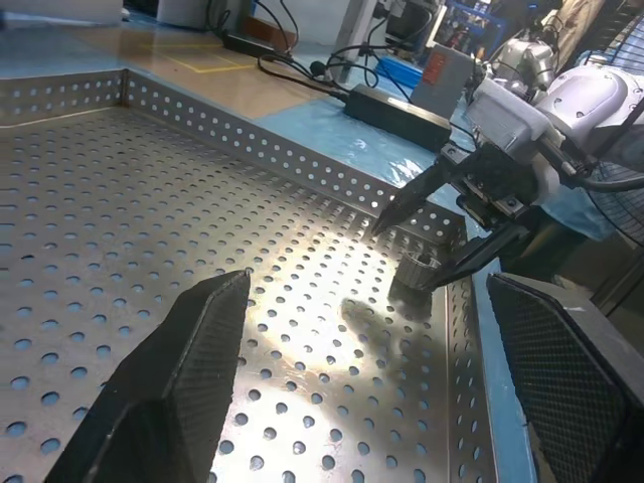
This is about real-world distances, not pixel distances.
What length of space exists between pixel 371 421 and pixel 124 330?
5.34 inches

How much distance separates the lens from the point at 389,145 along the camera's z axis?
0.658 m

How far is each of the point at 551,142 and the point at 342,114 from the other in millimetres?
534

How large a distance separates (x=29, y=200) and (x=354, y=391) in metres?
0.243

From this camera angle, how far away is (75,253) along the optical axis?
0.752 feet

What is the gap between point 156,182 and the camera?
0.323 m

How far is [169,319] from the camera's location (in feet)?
0.248

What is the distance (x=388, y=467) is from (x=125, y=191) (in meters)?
0.261

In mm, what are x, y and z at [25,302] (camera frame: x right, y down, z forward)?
(-146, 29, 191)

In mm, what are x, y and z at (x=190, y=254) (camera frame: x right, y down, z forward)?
(-87, 6, 262)

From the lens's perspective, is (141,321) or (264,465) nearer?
(264,465)

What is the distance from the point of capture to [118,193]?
29.5 centimetres

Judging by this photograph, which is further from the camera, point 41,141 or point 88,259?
point 41,141

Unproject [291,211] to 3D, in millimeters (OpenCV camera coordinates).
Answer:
(-26, -30, 359)

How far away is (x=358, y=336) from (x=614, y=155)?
247 millimetres

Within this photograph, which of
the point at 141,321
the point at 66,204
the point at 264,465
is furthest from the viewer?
the point at 66,204

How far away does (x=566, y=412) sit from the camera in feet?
0.227

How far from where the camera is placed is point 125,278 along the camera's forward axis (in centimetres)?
22.6

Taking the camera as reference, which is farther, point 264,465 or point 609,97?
point 609,97

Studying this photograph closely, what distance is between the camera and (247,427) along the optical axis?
0.581 ft

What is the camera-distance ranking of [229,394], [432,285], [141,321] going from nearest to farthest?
[229,394]
[141,321]
[432,285]

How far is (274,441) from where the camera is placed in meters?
0.176

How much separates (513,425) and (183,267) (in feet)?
0.714
